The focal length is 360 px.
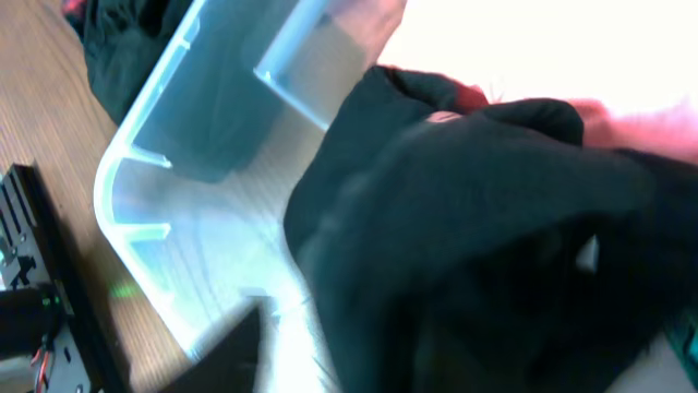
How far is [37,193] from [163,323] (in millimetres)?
254

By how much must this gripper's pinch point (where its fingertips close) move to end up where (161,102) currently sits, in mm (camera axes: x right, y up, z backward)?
(-81, 76, -61)

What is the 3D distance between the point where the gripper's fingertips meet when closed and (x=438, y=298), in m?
0.037

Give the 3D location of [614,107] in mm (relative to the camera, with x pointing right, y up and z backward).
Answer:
(137, 45, -179)

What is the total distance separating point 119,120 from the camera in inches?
13.32

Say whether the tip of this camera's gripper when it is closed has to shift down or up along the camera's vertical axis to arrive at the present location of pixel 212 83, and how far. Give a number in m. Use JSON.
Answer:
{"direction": "up", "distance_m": 0.087}

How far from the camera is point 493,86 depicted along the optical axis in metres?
0.183

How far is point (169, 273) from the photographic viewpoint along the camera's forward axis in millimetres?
148

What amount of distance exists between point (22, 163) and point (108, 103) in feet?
0.716

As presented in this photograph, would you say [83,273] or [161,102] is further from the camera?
[83,273]

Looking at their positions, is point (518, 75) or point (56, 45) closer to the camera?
point (518, 75)

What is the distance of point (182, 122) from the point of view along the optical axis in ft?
0.559

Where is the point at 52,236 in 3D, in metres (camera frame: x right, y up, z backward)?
(-0.330, -0.046, -0.394)

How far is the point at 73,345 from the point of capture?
1.073ft

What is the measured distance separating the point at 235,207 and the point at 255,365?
8.59 inches

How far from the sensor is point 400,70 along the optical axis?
0.186 meters

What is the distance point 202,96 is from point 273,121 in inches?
4.31

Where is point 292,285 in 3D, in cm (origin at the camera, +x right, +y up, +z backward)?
(-3.9, -6.7, -26.2)

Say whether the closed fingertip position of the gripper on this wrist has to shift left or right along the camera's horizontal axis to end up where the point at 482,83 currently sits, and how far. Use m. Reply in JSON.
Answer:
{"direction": "right", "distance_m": 0.071}

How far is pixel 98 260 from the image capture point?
0.371 meters

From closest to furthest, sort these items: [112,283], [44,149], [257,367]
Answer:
1. [257,367]
2. [112,283]
3. [44,149]

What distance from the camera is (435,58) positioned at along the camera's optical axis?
0.190 metres

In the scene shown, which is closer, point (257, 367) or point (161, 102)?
point (257, 367)

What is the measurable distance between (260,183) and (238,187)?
0.020m

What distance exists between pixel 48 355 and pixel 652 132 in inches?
19.68

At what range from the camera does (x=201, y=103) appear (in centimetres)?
17.0

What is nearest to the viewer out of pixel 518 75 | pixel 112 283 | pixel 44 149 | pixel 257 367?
pixel 257 367
